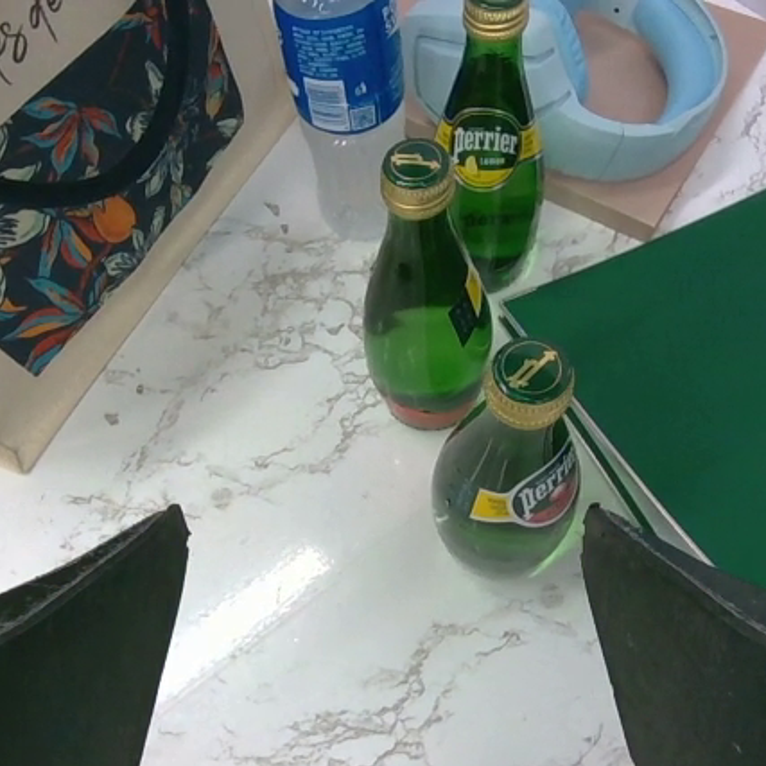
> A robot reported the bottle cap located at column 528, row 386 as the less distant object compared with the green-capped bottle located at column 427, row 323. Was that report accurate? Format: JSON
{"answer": "yes"}
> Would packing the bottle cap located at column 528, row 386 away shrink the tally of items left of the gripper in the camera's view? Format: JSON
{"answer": "no"}
